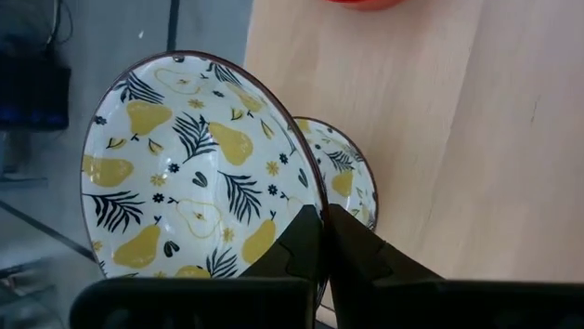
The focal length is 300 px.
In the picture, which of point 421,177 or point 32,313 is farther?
point 32,313

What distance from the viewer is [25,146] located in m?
2.483

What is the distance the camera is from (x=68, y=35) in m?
2.135

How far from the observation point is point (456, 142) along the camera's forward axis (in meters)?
0.350

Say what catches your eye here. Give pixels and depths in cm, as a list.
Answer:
- white pear-and-leaf patterned mini bowl (195, 174): 15.5 cm

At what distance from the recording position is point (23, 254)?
8.486ft

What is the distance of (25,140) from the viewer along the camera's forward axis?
247.5cm

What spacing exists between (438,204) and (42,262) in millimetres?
3139

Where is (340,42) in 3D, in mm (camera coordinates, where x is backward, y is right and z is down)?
(-256, 41, -104)

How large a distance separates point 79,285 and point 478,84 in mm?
2771

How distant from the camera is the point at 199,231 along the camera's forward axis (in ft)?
0.509

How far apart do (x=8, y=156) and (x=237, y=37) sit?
2.329 metres

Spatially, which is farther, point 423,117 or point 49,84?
point 49,84

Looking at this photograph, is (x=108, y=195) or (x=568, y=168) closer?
(x=108, y=195)

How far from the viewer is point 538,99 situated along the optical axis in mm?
311

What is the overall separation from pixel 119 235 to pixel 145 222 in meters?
0.013

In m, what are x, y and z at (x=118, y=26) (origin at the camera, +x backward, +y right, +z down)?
(-1.876, -1.085, -0.861)

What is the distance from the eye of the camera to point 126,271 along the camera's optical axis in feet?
0.479
